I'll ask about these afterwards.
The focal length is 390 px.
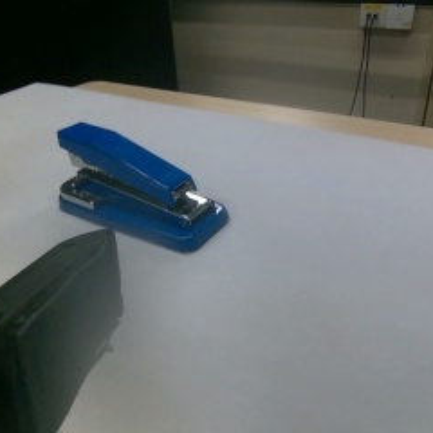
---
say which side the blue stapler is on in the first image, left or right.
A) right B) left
B)
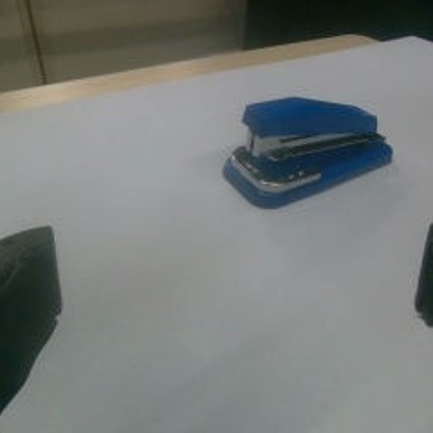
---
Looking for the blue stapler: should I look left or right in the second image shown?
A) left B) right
B)
